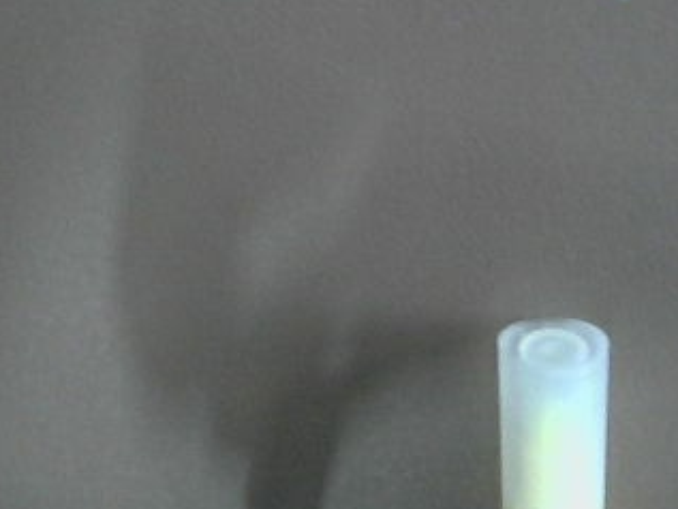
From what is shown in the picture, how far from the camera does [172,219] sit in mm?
143

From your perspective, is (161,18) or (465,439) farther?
(465,439)

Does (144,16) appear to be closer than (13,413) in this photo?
Yes

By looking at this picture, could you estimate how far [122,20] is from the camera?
0.429 feet

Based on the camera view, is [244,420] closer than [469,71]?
No

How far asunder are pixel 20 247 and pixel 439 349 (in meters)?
0.063

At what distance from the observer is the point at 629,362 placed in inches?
5.73

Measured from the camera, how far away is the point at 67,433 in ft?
0.528

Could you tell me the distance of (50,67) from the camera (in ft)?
0.441

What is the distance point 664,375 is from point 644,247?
2.2cm

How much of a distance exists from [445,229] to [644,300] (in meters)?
0.031

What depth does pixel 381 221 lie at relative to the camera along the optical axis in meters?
0.140

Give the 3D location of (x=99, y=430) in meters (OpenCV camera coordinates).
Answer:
(-0.037, 0.027, 0.160)

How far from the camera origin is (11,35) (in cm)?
13.3

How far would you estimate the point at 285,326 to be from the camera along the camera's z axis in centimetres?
14.9

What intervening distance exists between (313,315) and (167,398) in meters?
0.028

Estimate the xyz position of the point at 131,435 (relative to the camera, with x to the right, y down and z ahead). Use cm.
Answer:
(-3.2, 2.8, 16.0)

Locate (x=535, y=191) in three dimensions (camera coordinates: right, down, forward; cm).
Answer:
(2.7, -0.9, 13.5)

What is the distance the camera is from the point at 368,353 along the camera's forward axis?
149mm
